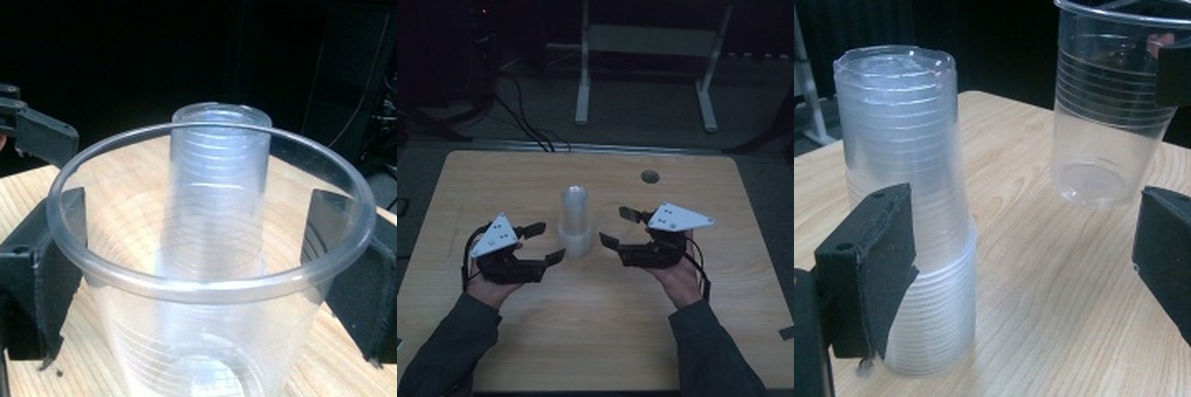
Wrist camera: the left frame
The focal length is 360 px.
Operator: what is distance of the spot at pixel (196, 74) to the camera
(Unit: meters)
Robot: 1.318 meters
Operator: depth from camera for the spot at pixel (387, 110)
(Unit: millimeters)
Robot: 1656 millimeters
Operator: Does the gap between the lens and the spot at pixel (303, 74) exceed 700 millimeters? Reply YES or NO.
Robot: YES
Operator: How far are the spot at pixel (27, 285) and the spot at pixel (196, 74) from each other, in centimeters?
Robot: 134.3 centimeters
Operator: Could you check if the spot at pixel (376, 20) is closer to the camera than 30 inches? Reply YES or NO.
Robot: NO
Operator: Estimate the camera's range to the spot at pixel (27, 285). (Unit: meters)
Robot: 0.058 meters
